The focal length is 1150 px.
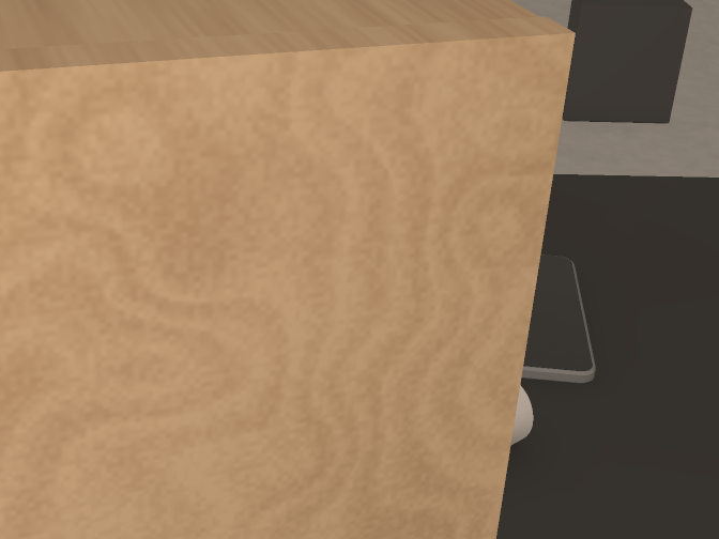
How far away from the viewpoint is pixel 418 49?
22.6 centimetres

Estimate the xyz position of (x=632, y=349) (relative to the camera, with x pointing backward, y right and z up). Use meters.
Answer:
(-0.697, 0.165, -0.048)

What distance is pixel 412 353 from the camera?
262mm

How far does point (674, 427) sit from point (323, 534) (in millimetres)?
395

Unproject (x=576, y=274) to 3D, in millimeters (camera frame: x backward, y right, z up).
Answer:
(-763, 143, -3)

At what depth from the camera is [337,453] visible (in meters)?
0.27

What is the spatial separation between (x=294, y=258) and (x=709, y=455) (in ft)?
1.42

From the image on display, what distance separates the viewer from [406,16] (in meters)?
0.24

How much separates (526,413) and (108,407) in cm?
37.6

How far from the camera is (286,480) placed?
10.44 inches

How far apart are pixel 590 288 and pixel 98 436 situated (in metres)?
0.56

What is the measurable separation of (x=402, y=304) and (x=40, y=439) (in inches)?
3.24

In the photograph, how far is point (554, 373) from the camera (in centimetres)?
65.7

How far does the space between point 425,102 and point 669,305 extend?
1.812 feet

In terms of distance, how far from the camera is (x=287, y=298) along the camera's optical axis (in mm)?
242

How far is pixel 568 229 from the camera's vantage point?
83.9cm

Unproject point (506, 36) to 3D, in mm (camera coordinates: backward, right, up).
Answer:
(-233, 30, 47)

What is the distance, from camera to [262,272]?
236mm
